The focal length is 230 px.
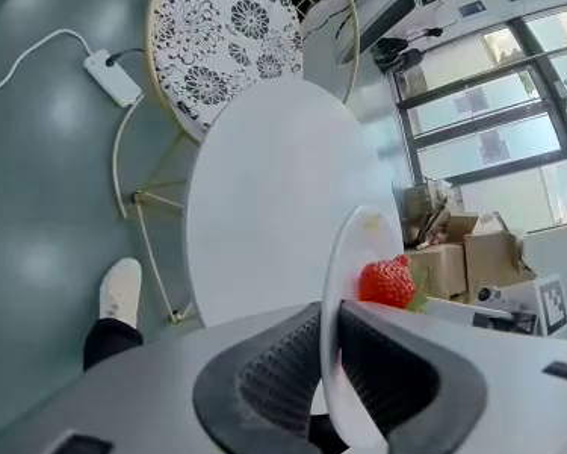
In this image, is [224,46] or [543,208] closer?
[224,46]

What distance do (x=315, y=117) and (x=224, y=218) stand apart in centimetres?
21.4

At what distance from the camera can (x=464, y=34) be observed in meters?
2.342

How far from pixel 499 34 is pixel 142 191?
17.128ft

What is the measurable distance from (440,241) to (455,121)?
2.121 meters

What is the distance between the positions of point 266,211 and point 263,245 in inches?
1.35

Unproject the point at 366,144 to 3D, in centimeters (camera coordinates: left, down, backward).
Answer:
(-16.9, -17.0, -42.9)

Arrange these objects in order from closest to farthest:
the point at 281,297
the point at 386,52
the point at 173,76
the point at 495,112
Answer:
the point at 281,297, the point at 173,76, the point at 495,112, the point at 386,52

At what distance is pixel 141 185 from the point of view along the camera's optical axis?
72.6 centimetres

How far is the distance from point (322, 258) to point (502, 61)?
4636 millimetres

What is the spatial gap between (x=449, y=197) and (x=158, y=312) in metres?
3.108

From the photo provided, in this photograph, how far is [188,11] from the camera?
0.948ft

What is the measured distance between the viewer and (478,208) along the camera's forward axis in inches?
102.30

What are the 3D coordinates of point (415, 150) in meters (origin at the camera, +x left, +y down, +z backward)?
(-2.182, -1.260, -3.252)

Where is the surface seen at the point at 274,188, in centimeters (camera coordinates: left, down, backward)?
(1.0, -4.0, -23.8)

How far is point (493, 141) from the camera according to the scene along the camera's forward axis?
7.678 ft

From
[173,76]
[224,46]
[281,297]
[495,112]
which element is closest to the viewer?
[281,297]

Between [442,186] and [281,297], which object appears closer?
[281,297]

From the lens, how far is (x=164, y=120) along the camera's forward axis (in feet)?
2.566

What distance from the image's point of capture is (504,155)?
2.247 metres

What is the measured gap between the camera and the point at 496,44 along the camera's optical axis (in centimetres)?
199.9

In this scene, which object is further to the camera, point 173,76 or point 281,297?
point 173,76

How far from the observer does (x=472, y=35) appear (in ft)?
7.410
